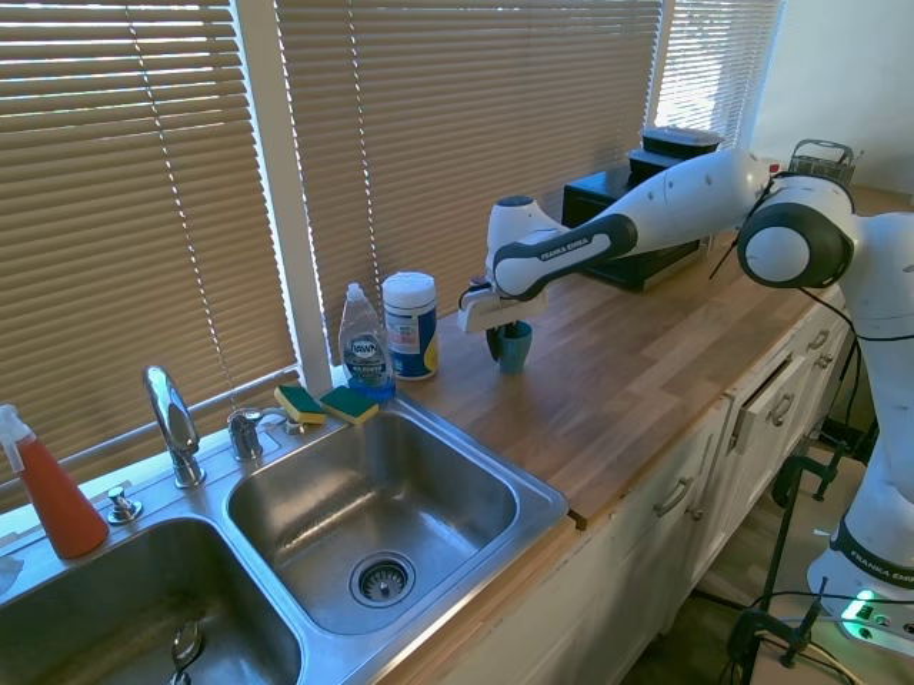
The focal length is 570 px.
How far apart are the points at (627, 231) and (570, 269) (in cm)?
10.3
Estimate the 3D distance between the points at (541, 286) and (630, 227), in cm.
16.9
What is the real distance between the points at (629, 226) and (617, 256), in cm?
4.8
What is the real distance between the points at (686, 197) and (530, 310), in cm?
44.2
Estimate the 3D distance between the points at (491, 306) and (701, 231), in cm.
42.3
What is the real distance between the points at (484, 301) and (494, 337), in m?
0.10
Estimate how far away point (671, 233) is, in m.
0.80
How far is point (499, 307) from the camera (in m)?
1.11
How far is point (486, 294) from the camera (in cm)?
108.7
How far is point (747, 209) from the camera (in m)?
0.74
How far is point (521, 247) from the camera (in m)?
0.92
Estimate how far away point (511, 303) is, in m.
1.12
